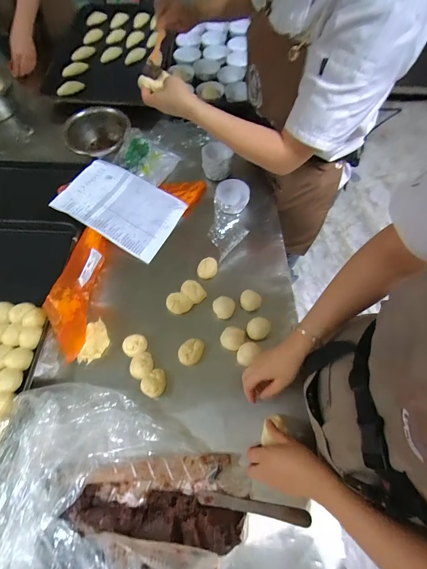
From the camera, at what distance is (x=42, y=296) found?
98.2cm

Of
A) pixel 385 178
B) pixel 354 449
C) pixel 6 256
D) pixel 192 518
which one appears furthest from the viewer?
pixel 385 178

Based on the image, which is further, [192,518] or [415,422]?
[192,518]

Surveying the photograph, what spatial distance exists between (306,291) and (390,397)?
1383 mm

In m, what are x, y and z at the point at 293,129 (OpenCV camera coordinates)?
(0.152, -0.295, 0.538)

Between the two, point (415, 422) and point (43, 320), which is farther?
point (43, 320)

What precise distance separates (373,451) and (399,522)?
9.4 cm

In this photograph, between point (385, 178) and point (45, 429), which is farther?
point (385, 178)

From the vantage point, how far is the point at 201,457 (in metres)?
0.53

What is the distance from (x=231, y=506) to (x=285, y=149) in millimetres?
696

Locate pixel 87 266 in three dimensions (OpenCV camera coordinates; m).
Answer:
(-0.292, -0.043, 0.655)

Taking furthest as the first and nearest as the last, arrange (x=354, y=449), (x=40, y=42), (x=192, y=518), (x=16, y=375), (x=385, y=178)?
(x=385, y=178) → (x=40, y=42) → (x=16, y=375) → (x=192, y=518) → (x=354, y=449)

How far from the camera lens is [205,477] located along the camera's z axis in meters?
0.52

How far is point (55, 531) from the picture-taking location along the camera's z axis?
414 mm

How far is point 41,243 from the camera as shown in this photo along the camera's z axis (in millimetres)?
899

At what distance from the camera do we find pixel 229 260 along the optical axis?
30.75 inches

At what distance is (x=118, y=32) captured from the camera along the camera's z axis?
42.26 inches

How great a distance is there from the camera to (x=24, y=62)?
99.9 centimetres

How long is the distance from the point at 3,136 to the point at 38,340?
873mm

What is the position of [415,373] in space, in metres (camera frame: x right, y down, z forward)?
(0.176, 0.078, 0.247)

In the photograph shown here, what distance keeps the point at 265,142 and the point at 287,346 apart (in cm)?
41.2

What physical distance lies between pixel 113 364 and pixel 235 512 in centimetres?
37.5

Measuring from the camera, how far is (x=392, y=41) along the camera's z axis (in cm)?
43.3
